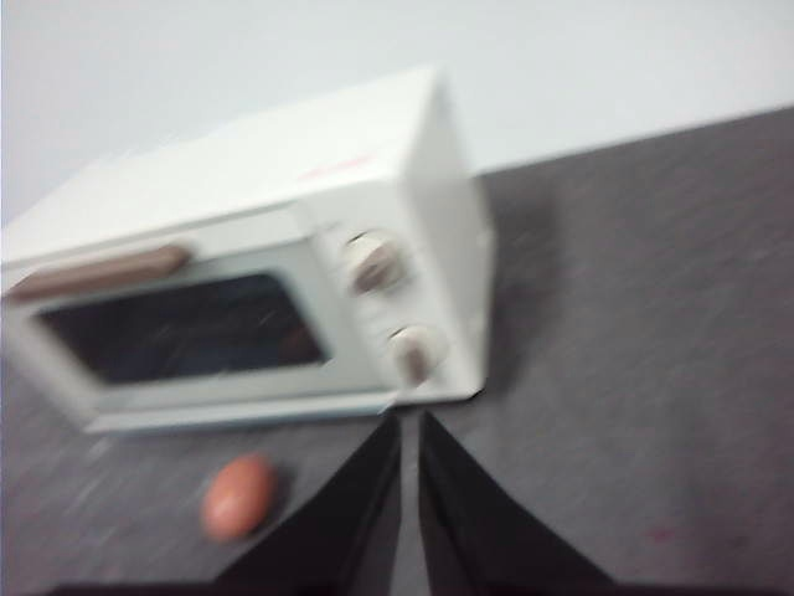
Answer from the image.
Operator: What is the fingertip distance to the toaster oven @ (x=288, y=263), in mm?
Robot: around 241 mm
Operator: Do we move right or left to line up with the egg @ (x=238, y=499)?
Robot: left
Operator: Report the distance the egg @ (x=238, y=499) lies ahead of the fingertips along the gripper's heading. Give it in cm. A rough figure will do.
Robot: around 20 cm
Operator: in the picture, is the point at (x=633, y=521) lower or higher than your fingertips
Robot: lower
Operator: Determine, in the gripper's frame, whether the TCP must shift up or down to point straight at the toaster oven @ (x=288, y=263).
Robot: down
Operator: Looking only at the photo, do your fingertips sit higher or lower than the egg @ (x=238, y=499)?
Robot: higher
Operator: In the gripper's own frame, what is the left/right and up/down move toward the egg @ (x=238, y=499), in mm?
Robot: 113 mm to the left, 191 mm down
